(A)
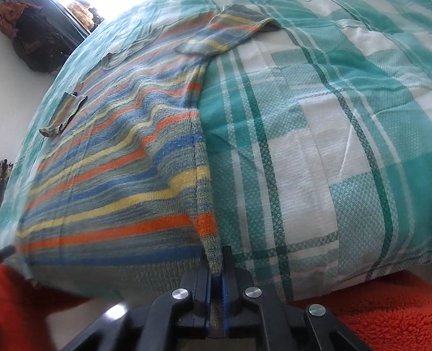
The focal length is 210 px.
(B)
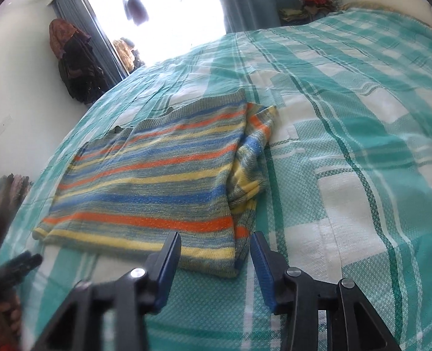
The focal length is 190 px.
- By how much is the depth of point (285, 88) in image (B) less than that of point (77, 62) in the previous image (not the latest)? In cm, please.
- 31.9 centimeters
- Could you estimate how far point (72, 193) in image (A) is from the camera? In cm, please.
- ~21.3 centimeters
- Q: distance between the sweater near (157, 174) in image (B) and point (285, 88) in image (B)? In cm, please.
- ~24.4 centimeters
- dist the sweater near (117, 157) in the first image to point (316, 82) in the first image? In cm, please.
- ~21.9 centimeters
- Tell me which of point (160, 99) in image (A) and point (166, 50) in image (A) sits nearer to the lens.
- point (160, 99) in image (A)
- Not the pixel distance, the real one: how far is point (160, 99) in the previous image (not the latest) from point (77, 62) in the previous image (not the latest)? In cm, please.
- ~73.9 centimeters
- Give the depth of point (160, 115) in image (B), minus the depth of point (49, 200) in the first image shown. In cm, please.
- 9.8 centimeters
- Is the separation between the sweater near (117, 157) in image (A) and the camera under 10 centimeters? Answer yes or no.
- no
